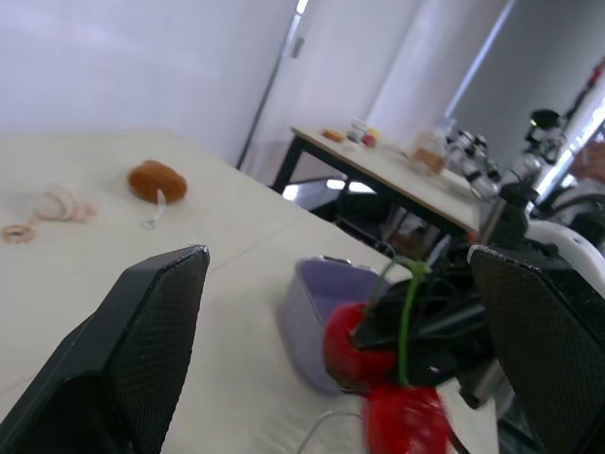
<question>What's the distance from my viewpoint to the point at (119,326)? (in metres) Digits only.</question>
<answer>0.061</answer>
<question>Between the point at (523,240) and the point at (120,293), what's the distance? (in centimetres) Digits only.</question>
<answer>13.5</answer>
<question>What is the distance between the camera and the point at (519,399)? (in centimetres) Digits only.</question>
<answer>7.7</answer>
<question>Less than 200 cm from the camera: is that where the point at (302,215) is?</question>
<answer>yes</answer>
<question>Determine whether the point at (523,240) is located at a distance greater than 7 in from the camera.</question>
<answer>no</answer>
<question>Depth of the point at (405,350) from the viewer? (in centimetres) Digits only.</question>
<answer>11.1</answer>
